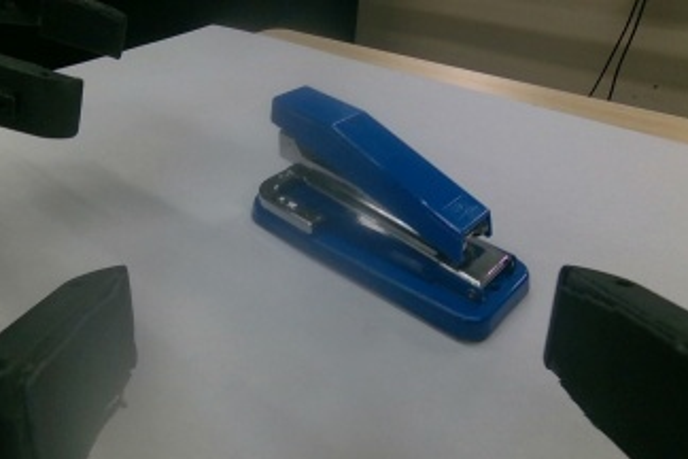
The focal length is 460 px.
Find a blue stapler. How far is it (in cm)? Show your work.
Pixel: (364, 207)
Opposite edges: (283, 152), (526, 292)
Size in the image = √((526 − 283)² + (292 − 152)²) = 280 px
Actual size ≈ 12.9 cm
Distance = focal length × actual size ÷ size in the image = 460 × 12.9 ÷ 280 = 21.2 cm
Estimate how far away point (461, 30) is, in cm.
138.6
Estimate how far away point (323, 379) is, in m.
0.167
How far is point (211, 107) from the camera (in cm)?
36.4
